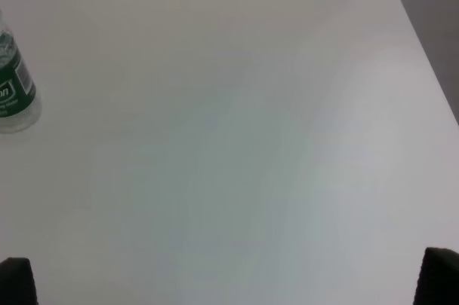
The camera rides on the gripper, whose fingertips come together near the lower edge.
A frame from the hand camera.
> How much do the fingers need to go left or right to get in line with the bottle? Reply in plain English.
Relative to the jaws, the side-to-side position of the bottle is 167 millimetres to the left.
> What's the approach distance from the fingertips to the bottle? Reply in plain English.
Only counting the approach direction, the bottle is forward of the fingertip plane by 260 millimetres.
